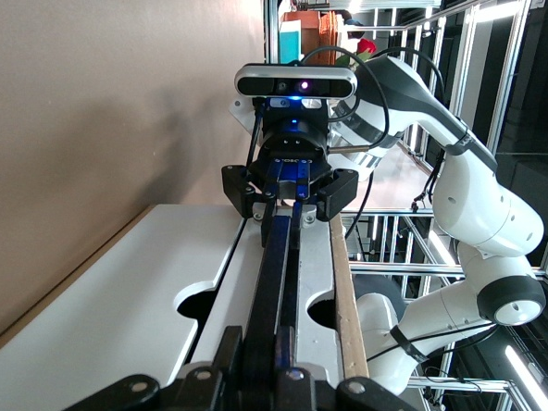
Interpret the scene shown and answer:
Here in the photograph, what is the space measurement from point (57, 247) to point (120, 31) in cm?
20.8

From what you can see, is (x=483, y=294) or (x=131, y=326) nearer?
(x=131, y=326)

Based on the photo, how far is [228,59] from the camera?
769 millimetres

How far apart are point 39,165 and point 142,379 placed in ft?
0.611

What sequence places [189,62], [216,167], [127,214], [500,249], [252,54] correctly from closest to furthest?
[127,214] < [189,62] < [500,249] < [216,167] < [252,54]

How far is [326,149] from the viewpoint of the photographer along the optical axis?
0.355 m

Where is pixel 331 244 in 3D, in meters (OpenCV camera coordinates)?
(0.049, 0.033, 0.302)

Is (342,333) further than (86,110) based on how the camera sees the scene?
No

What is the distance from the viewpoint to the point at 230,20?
0.773m

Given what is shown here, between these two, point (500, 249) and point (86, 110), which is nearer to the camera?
point (86, 110)

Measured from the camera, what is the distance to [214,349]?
192 mm

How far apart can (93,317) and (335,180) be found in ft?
0.751

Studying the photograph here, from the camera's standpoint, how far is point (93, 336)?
20.6cm

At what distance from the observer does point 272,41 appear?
1446mm

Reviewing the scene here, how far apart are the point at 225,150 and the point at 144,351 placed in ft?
1.940

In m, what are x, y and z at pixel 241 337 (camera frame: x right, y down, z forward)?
(-0.014, 0.057, 0.155)

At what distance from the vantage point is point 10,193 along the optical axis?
214 mm

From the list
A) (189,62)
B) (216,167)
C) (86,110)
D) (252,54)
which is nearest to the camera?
(86,110)

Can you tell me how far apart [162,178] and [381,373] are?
24.05 inches

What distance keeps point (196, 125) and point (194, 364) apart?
17.29 inches

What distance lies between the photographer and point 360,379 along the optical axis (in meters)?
0.110

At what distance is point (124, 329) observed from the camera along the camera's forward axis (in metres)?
0.210

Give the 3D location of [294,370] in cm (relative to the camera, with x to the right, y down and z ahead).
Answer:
(0.7, 5.5, 11.8)
